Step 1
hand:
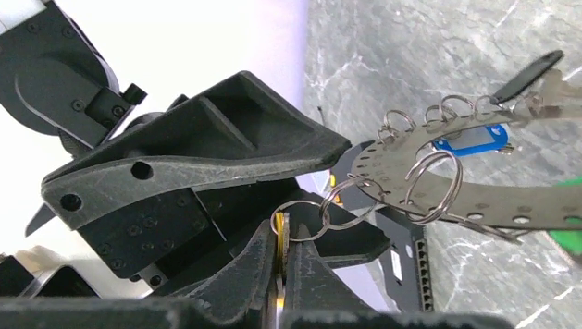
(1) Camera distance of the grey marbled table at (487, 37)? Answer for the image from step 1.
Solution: 0.364 m
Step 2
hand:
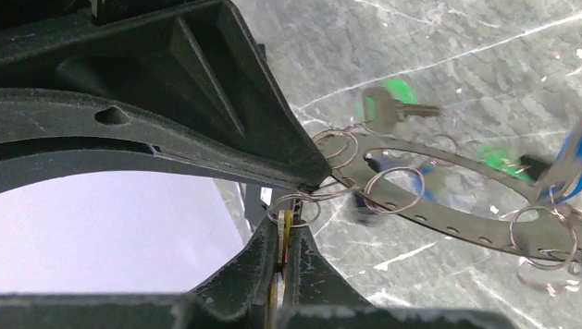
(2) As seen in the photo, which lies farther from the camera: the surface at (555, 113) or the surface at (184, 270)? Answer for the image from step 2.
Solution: the surface at (184, 270)
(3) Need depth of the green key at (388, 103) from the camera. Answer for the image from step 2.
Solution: 0.410 m
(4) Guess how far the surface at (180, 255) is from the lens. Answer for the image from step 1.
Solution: 0.202 m
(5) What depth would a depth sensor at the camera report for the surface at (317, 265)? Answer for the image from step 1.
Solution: 0.096 m
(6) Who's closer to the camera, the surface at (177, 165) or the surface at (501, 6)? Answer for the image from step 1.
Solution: the surface at (177, 165)
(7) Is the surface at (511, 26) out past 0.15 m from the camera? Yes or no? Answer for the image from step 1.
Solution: yes
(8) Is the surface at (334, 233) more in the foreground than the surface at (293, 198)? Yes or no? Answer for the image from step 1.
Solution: yes
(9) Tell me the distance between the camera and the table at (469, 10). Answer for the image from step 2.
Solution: 0.327 m
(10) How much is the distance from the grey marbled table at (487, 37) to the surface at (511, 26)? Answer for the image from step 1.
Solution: 0.028 m
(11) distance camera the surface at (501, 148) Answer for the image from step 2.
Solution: 0.333 m
